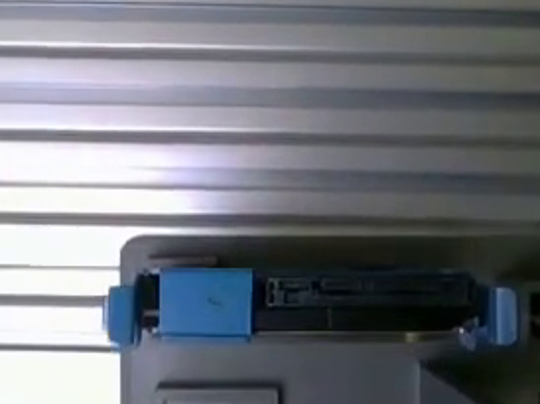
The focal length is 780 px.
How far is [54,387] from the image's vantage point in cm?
36.7

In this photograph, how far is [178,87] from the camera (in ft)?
1.236

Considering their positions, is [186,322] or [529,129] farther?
[529,129]

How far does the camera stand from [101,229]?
0.372 m

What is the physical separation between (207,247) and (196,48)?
95 millimetres

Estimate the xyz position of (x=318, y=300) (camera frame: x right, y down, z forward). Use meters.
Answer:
(0.014, 0.028, 0.223)

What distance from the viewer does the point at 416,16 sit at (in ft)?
1.258

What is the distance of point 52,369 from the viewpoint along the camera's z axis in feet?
1.206

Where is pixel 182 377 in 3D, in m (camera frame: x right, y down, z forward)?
(-0.042, 0.083, 0.362)

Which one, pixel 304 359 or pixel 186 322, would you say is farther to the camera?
pixel 304 359

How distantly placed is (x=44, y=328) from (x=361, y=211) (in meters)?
0.163

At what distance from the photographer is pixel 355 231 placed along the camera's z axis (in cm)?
37.8

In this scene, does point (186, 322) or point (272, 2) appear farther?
point (272, 2)

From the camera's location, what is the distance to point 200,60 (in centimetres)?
37.8

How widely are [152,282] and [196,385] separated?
146 millimetres

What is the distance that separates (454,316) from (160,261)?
17.8 cm

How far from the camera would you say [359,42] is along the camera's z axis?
1.252 feet

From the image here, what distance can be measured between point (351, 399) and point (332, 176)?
0.107 m

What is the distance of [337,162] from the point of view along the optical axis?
0.379 metres

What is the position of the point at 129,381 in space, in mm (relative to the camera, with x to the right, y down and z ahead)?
(-67, 86, 363)

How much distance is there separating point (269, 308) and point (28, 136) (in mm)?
199
